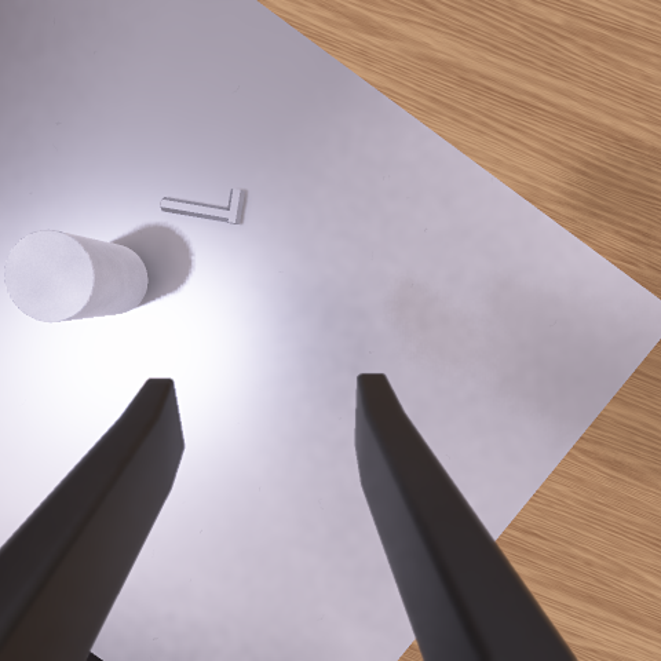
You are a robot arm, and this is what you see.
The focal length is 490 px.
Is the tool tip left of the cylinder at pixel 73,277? no
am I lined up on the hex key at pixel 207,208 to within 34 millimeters no
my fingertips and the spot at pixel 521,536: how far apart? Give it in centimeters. ~27.7 centimeters
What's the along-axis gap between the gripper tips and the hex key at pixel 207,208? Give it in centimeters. ~20.4 centimeters
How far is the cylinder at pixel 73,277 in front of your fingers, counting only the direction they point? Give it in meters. ~0.125 meters
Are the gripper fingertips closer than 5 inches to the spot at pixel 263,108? no
